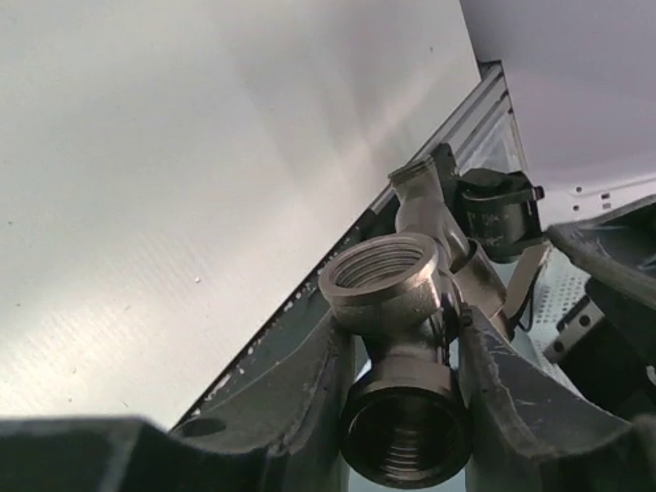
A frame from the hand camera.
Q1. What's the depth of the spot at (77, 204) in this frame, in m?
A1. 0.373 metres

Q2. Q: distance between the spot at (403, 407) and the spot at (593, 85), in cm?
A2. 78.0 centimetres

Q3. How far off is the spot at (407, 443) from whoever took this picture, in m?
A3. 0.109 metres

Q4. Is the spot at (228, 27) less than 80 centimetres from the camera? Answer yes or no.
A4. yes

